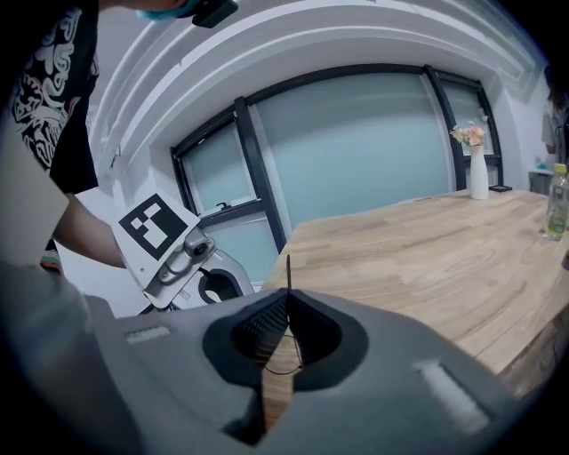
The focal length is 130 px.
In the actual world, the point at [308, 136] is how far from the point at [229, 228] in millimetres? No need to be exact. Reply in plain English.

The distance from the point at [308, 136] to the point at [229, 228] is 1104 millimeters.

Work out how far the point at [397, 162] is from the camera's viewpoint. Report lengths in millimetres. No need to be exact. Reply in plain English.

Looking through the camera, the point at [397, 162] is about 824 millimeters away.

Please determine whether the point at [229, 228] is closer to the camera than the point at [257, 136].

No

how far away is the point at [207, 194] from the camera in this shot
Report lengths in millimetres. No need to be exact. Reply in plain English.

Measured from the camera, the point at [207, 194] is 1279 millimeters away.

Quick one: depth of the point at [300, 215] in millimetres? No need to be exact. Reply in plain English.

In camera coordinates, the point at [300, 215] has a depth of 1125 millimeters.

